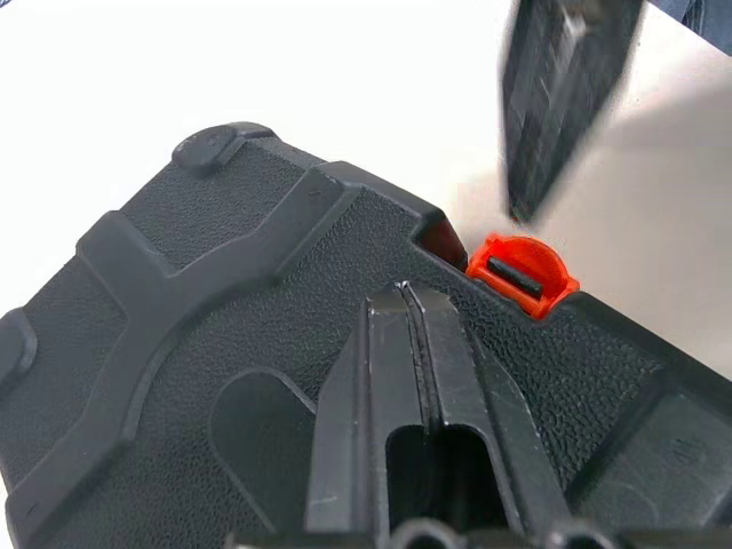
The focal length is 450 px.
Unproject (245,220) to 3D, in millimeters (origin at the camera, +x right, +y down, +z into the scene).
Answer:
(-36, -17, 136)

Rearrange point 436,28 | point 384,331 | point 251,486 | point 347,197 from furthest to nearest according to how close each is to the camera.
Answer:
point 436,28, point 347,197, point 251,486, point 384,331

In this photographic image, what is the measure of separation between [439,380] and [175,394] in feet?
0.265

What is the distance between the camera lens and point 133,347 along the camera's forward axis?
126mm

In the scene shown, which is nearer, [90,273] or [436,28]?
[90,273]

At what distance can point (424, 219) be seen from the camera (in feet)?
0.376

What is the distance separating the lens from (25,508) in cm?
11.5

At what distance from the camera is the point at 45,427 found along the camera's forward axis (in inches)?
5.13

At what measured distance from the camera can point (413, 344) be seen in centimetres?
6.9

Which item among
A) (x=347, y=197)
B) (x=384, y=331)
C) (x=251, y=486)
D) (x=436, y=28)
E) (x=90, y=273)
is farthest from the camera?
(x=436, y=28)

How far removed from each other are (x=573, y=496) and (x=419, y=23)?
0.203 m

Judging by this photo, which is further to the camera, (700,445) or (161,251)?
(161,251)

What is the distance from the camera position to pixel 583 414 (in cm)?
8.6

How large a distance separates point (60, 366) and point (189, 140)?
3.34 inches

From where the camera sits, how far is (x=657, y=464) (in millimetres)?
78

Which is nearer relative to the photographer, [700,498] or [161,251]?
[700,498]

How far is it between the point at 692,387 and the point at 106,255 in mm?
162

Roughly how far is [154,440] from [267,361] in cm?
3.4

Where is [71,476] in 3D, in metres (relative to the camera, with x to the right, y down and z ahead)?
(-0.075, 0.052, 0.114)

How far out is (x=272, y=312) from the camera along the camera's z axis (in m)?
0.117

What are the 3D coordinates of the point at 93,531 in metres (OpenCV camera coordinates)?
(-0.066, 0.062, 0.107)

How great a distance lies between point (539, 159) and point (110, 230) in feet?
0.446

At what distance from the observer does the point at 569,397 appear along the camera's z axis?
8.8cm
